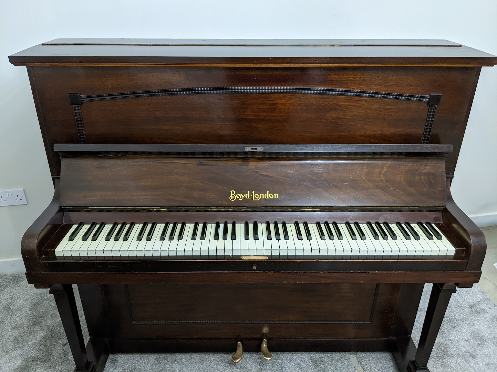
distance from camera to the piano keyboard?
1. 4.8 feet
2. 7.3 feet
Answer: 1
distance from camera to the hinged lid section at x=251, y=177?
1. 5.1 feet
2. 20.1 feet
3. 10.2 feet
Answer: 1
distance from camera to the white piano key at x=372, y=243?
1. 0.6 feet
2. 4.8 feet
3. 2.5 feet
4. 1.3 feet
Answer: 2
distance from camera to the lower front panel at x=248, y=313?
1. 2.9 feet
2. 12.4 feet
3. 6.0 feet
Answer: 3
